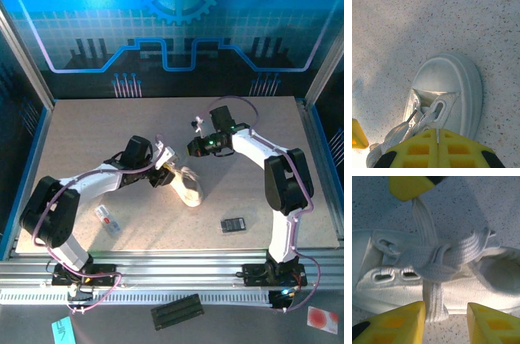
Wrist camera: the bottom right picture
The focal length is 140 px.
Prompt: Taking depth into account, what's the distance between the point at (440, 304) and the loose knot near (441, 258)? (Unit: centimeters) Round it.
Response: Around 3 cm.

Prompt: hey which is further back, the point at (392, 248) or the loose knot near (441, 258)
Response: That's the point at (392, 248).

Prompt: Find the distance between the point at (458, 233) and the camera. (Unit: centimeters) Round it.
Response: Maybe 22 cm.

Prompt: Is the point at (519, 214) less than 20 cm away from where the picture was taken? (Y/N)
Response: N.

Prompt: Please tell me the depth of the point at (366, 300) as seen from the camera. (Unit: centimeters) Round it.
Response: It's 14 cm away.

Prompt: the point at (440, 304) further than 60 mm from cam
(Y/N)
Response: Y.

